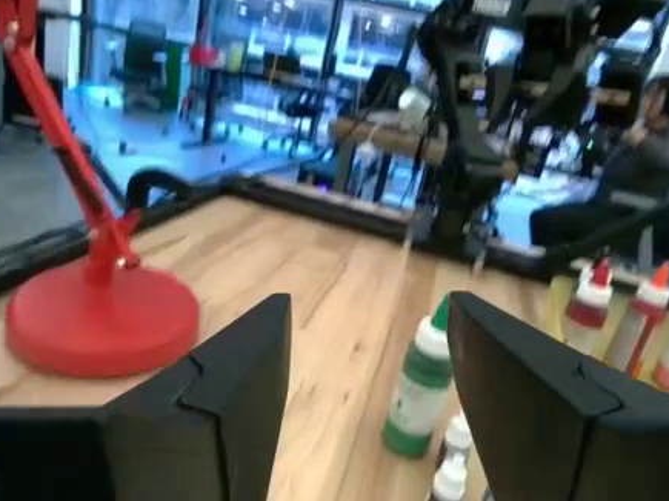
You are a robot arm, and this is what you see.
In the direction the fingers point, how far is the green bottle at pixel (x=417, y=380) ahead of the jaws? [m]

0.177 m

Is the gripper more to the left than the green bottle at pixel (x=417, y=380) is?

yes

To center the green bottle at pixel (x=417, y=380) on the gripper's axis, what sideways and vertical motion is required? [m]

right by 0.048 m; down by 0.148 m

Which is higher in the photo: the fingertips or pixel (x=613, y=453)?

the fingertips

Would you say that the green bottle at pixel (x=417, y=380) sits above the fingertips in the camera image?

no

